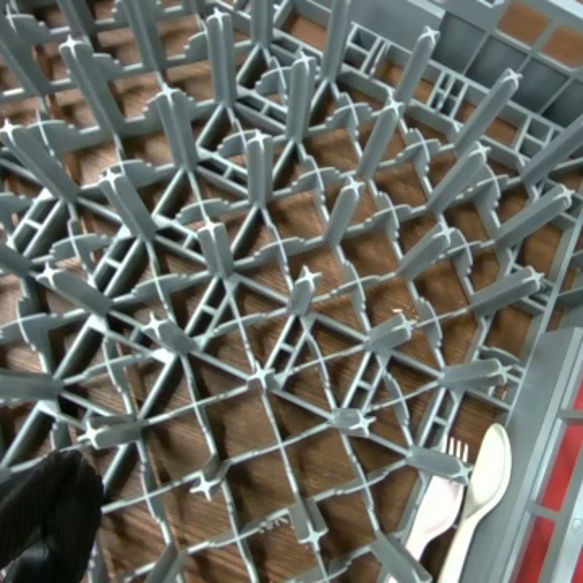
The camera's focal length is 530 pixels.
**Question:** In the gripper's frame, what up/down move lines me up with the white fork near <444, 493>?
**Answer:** down: 169 mm

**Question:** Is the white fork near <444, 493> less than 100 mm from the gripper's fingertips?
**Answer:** no

